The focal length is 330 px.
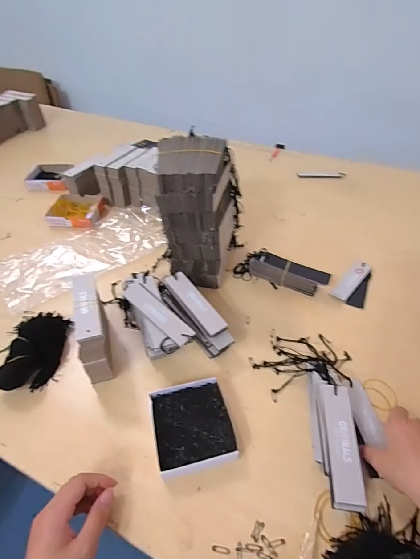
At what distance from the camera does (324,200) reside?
0.844m

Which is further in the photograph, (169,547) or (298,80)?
(298,80)

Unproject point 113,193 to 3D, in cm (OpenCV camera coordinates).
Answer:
(-23.7, -21.1, 80.9)

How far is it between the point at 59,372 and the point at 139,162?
1.682 ft

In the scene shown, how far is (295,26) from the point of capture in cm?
223.2

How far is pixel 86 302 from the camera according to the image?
460 mm

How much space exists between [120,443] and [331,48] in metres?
2.729

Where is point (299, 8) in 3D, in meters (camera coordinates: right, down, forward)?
(0.585, -1.770, 2.172)

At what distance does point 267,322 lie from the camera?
567mm

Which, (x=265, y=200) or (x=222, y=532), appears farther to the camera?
(x=265, y=200)

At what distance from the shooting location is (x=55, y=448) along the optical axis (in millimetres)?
421

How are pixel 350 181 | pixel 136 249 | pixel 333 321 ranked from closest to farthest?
pixel 333 321
pixel 136 249
pixel 350 181

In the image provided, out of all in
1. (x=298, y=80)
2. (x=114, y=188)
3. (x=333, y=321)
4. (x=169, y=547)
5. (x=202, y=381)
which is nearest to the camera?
(x=169, y=547)

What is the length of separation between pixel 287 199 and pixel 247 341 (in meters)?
0.446

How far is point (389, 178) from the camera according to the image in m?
0.970

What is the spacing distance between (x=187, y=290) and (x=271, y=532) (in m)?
0.325

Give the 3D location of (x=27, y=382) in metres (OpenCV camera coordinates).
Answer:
(-0.268, 0.151, 0.482)

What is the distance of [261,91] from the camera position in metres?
2.424

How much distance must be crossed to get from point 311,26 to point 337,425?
8.645 ft

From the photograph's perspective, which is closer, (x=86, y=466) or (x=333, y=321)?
(x=86, y=466)

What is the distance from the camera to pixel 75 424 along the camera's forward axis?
0.445 m

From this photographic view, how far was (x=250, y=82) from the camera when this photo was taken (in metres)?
2.480

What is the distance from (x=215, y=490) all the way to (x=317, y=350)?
0.833 feet
